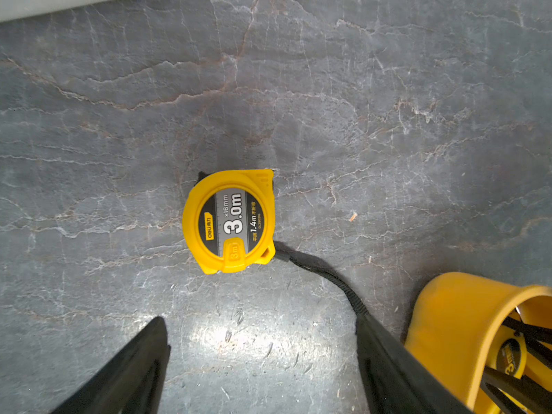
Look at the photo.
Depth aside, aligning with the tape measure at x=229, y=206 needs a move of 1 inch left and 1 inch up.
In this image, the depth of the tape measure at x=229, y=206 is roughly 5 inches.
